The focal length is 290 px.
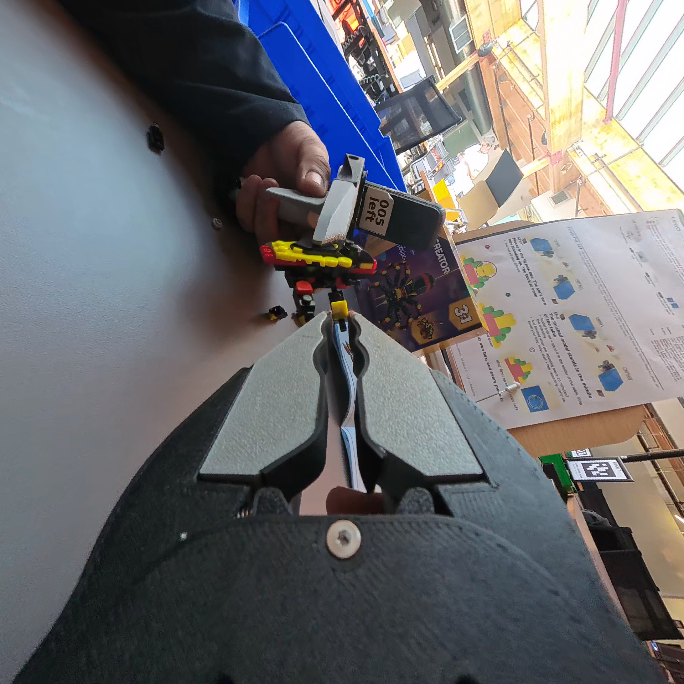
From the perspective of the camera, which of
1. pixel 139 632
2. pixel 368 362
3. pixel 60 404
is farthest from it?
pixel 60 404

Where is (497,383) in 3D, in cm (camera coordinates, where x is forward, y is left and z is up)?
(38.3, -20.7, -5.5)

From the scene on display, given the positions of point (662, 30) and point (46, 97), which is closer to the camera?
point (46, 97)

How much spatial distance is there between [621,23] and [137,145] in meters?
7.083

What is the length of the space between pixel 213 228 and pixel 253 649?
258 millimetres

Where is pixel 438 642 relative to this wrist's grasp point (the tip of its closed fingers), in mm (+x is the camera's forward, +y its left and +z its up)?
(-114, -14, -55)

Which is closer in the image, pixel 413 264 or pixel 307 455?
pixel 307 455

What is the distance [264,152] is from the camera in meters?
0.242

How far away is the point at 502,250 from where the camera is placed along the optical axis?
17.47 inches

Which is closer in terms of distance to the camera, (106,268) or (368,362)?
(368,362)

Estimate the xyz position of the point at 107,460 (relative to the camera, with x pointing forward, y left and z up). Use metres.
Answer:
(0.131, 0.107, -0.054)

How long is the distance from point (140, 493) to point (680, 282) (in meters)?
0.665

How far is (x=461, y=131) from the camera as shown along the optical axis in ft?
16.328

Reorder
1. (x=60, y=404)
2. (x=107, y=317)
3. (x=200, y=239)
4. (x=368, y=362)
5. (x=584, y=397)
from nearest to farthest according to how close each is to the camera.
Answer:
(x=368, y=362), (x=60, y=404), (x=107, y=317), (x=200, y=239), (x=584, y=397)

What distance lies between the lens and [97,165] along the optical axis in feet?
0.580

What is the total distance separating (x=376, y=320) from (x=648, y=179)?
6655mm

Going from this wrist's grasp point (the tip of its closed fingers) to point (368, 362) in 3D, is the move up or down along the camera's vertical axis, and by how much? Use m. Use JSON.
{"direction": "down", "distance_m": 0.021}

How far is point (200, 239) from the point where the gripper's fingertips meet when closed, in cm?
14.4

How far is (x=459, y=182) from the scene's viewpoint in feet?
14.404

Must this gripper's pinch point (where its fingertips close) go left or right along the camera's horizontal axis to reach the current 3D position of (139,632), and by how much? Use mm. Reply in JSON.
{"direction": "left", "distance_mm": 28}

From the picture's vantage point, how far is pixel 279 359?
10.0cm

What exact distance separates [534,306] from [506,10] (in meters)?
7.405

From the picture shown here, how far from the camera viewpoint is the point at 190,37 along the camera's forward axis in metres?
0.207

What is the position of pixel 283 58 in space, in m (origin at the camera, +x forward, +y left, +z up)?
(0.275, 0.057, 0.272)

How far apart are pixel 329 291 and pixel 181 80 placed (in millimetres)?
222

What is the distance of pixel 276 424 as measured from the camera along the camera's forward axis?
2.98 inches

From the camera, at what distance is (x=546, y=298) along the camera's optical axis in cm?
41.0
